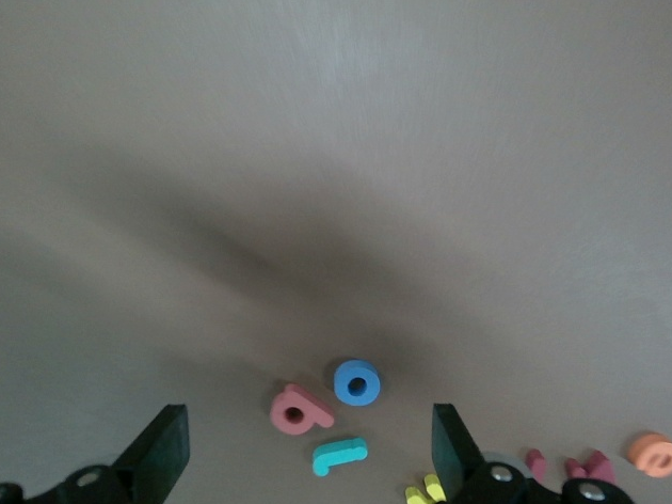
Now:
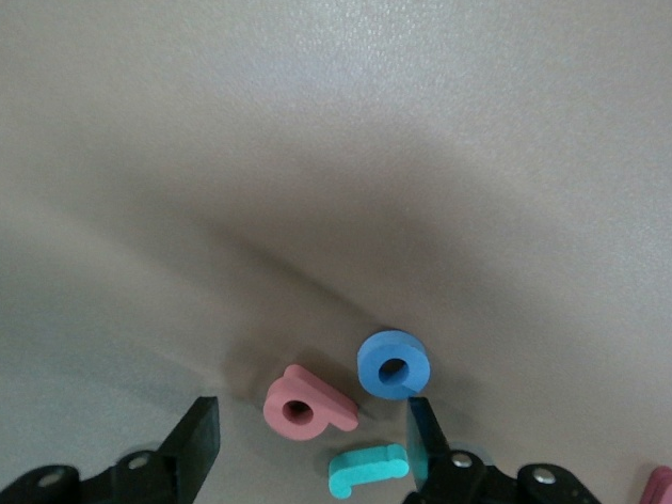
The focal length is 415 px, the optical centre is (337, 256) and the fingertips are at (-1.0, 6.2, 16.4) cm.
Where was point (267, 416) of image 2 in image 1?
[272, 419]
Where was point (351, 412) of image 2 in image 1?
[329, 415]
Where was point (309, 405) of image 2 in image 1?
[301, 410]
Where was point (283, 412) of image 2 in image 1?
[283, 415]
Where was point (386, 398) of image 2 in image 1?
[353, 405]
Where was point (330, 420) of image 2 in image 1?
[315, 420]
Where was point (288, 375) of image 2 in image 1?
[287, 390]
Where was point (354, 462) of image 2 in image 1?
[330, 450]
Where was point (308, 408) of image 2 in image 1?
[300, 412]
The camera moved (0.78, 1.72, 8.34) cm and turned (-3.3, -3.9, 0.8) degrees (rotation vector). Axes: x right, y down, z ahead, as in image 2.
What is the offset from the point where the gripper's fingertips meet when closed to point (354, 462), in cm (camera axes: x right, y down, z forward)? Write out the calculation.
Same point in image 1: (330, 450)
Lens distortion: small
With the camera's turn undone = (330, 450) rotated by (3.3, 3.9, -0.8) degrees = (361, 422)
Parallax in y = 422 - 462 = -40 px
Pixels from centre = 422 - 256 = 166 px
Depth = (focal length * move down - pixels from centre * move ahead) / parallax = (415 * 1.72 - 166 * 8.34) / (-40) = (713.8 - 1384.44) / (-40) = -670.64 / (-40) = 16.8 cm
Right of the camera = (x - centre x) * depth / focal length = (354 - 337) * 16.8 / 415 = 0.7 cm
Down from the camera = (y - centre y) * depth / focal length = (462 - 256) * 16.8 / 415 = 8.3 cm
Offset = (right, down, depth) - fingertips = (0.7, 8.3, 16.8) - (-1.0, 6.2, 16.4) = (1.7, 2.1, 0.4) cm
Is that point where the fingertips would close? no
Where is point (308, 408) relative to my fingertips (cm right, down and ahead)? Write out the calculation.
Same point in image 1: (300, 412)
Lens distortion: small
With the camera's turn undone = (300, 412) rotated by (3.3, 3.9, -0.8) degrees = (331, 385)
Parallax in x = 331 - 308 = 23 px
Pixels from centre = 331 - 337 = -6 px
Depth = (focal length * move right - pixels from centre * move ahead) / parallax = (415 * 0.78 - (-6) * 8.34) / 23 = (323.7 - (-50.04)) / 23 = 373.74 / 23 = 16.2 cm
Right of the camera = (x - centre x) * depth / focal length = (308 - 337) * 16.2 / 415 = -1.1 cm
Down from the camera = (y - centre y) * depth / focal length = (408 - 256) * 16.2 / 415 = 5.9 cm
Offset = (right, down, depth) - fingertips = (-1.1, 5.9, 16.2) - (-1.0, 6.2, 16.4) = (-0.1, -0.3, -0.2) cm
Is that point where the fingertips would close? yes
